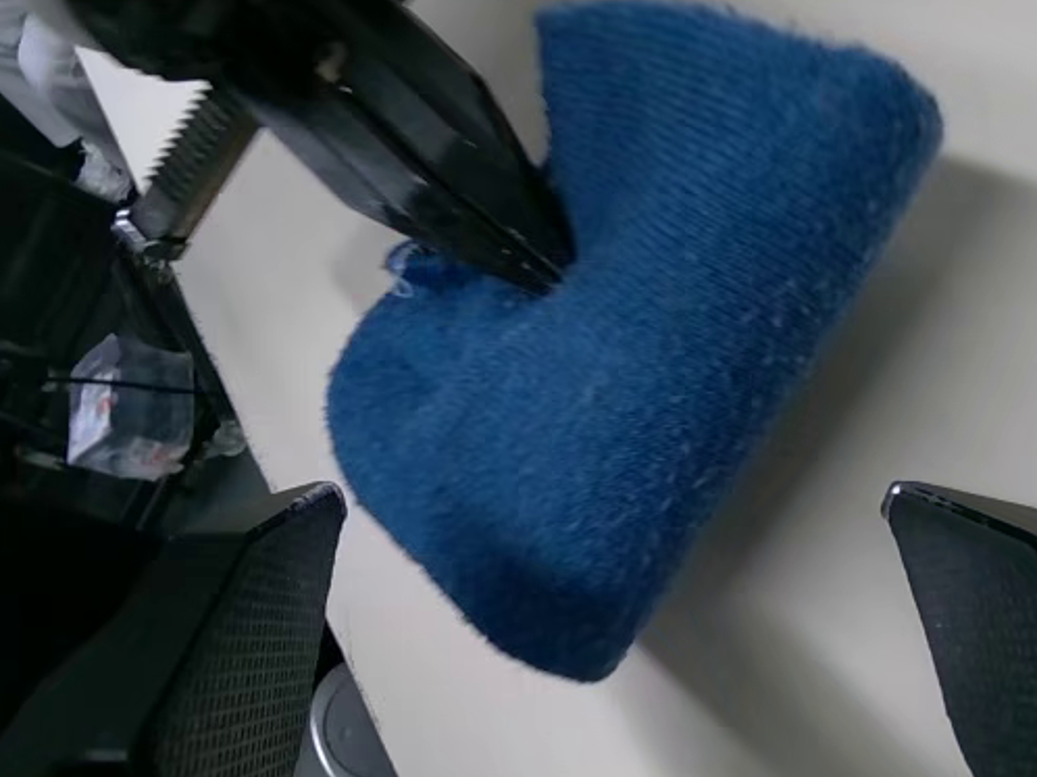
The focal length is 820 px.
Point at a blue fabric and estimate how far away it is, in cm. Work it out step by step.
Pixel: (544, 446)
Edges: (444, 589), (770, 30)
Size in the image = √((770 − 444)² + (589 − 30)²) = 647 px
Actual size ≈ 8.7 cm
Distance = focal length × actual size ÷ size in the image = 820 × 8.7 ÷ 647 = 11.0 cm
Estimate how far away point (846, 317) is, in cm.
11.3
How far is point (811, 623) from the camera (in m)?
0.108
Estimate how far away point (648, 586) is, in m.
0.107
